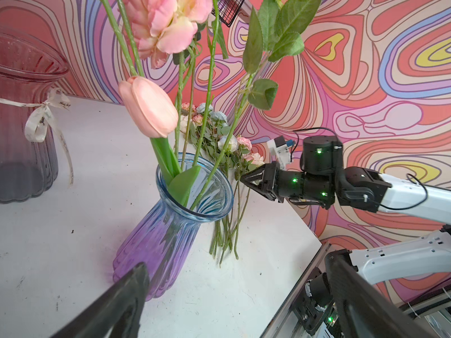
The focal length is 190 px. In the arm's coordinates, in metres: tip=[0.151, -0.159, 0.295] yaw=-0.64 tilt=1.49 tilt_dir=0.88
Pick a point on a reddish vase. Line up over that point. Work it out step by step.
Reddish vase: at (23, 55)
Going straight down, the gripper lands: below the image
Error right in the image ≈ -0.274 m
Error up in the image ≈ 0.231 m
Image right, in the arm's axes = (cos(yaw), sin(yaw)) = (cos(-0.64), sin(-0.64)) = (0.802, -0.597)
Image up, in the arm's axes = (-sin(yaw), cos(yaw)) = (0.597, 0.802)
Move = error right * image right + error up * image up = -0.274 * (0.802, -0.597) + 0.231 * (0.597, 0.802) = (-0.082, 0.349) m
Target = tip + move = (0.151, -0.159) + (-0.082, 0.349) = (0.069, 0.190) m
Distance to move = sqrt((-0.082)^2 + 0.349^2) = 0.359 m
Lined up before the move (within 0.02 m)? 0.359 >= 0.02, so no
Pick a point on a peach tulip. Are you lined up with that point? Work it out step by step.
Peach tulip: at (151, 108)
Going straight down, the gripper lands: below the image
Error right in the image ≈ -0.083 m
Error up in the image ≈ 0.089 m
Image right, in the arm's axes = (cos(yaw), sin(yaw)) = (cos(-0.64), sin(-0.64)) = (0.802, -0.597)
Image up, in the arm's axes = (-sin(yaw), cos(yaw)) = (0.597, 0.802)
Move = error right * image right + error up * image up = -0.083 * (0.802, -0.597) + 0.089 * (0.597, 0.802) = (-0.013, 0.121) m
Target = tip + move = (0.151, -0.159) + (-0.013, 0.121) = (0.138, -0.038) m
Distance to move = sqrt((-0.013)^2 + 0.121^2) = 0.122 m
Lined up (within 0.02 m)? 0.122 >= 0.02, so no
